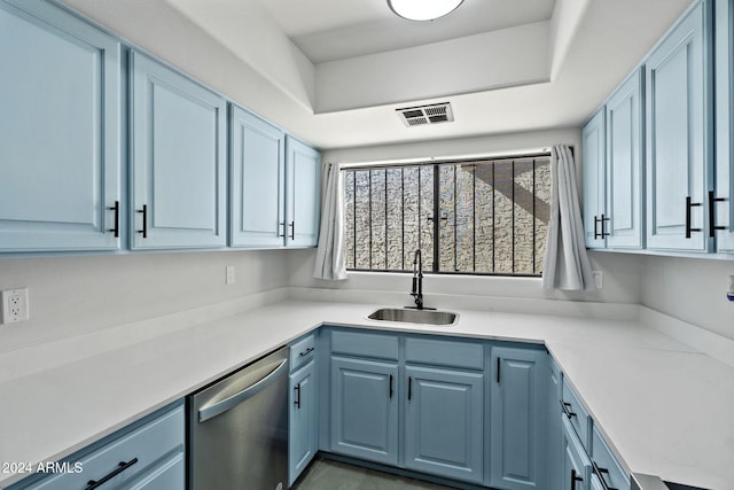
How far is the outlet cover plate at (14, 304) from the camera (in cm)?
123.8
